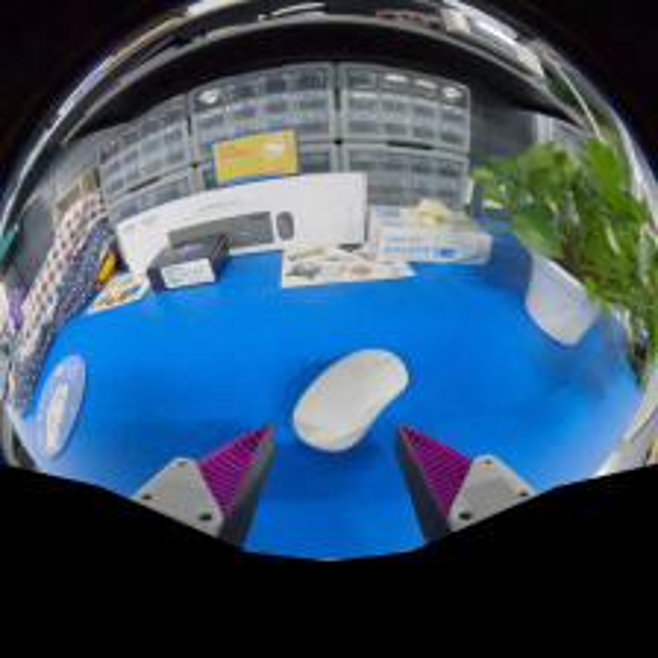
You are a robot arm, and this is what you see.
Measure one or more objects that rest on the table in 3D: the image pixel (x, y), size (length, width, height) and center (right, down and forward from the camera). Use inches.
- white computer mouse: [342, 403], [4.4, 2.3, 1.2], [0.8, 2.4, 8.6] in

